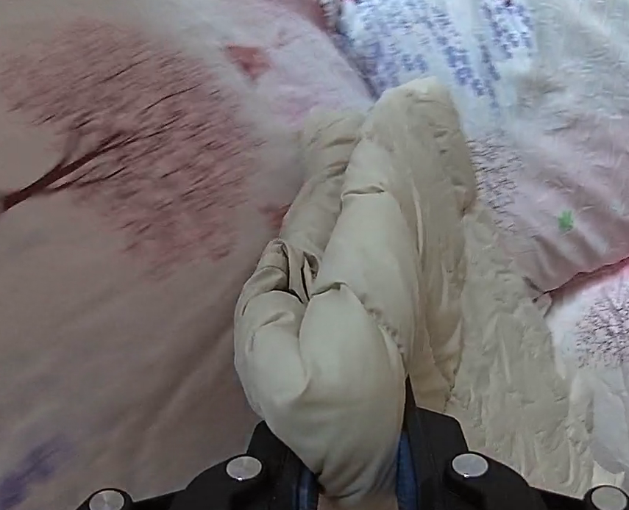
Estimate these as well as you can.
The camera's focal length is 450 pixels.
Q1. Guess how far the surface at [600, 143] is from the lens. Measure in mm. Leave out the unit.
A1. 390

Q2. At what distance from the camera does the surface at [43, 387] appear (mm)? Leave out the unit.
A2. 114

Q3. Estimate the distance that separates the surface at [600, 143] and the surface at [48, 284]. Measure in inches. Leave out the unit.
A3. 18.8

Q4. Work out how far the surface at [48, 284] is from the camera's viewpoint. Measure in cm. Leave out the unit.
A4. 12.8

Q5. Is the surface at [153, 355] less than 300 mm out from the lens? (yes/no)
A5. Yes

